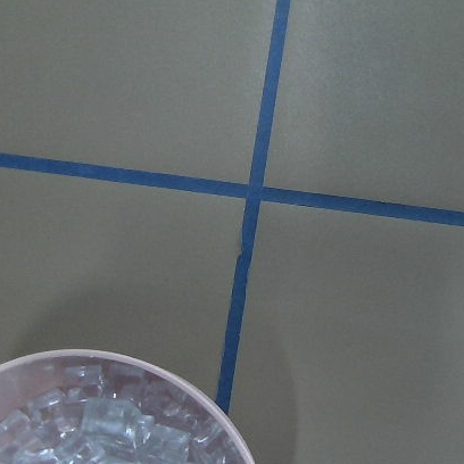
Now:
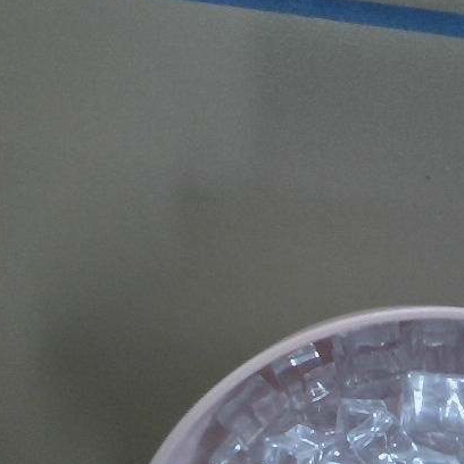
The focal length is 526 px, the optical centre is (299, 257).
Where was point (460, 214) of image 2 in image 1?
[188, 304]
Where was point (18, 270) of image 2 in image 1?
out of view
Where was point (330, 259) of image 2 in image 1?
[100, 336]
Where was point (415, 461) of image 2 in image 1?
out of view
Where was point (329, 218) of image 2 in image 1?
[100, 307]
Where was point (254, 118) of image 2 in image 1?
[53, 241]
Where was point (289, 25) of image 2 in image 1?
[78, 184]
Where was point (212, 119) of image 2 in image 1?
[25, 242]
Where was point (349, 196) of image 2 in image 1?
[114, 292]
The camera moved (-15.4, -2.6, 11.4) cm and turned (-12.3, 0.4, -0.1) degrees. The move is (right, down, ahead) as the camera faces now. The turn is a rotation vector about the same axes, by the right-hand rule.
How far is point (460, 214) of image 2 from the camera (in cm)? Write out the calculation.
In image 1: (188, 304)
Lens distortion: small
With the camera's turn undone = (188, 304) rotated by (12.3, -0.4, 0.1) degrees = (184, 190)
Parallax in x = 184 - 460 = -276 px
Pixels from centre = 184 - 299 = -115 px
Depth = (focal length · move right - pixels from centre · move ahead) / parallax = (526 · (-15.4) - (-115) · 11.4) / (-276) = (-8100.4 - (-1311)) / (-276) = -6789.4 / (-276) = 24.6 cm
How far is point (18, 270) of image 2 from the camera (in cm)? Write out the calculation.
In image 1: out of view, so can't triangulate
Estimated depth ≈ 25.6 cm
